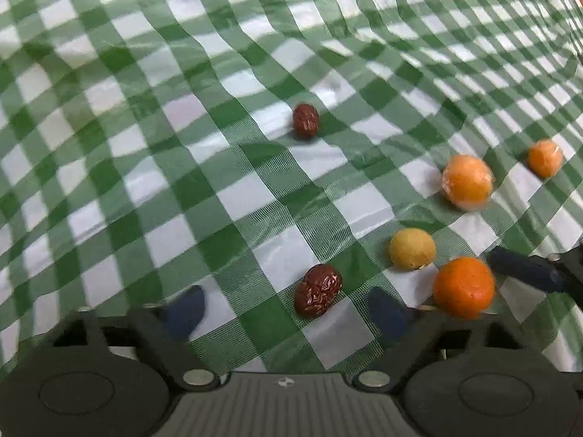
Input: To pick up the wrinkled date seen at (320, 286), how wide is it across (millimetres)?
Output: 20 millimetres
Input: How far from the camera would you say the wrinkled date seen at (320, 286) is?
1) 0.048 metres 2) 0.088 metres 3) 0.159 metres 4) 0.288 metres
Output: 3
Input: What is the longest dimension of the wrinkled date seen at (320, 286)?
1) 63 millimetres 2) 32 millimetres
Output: 2
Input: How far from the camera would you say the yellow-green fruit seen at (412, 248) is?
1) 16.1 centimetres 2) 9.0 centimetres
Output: 1
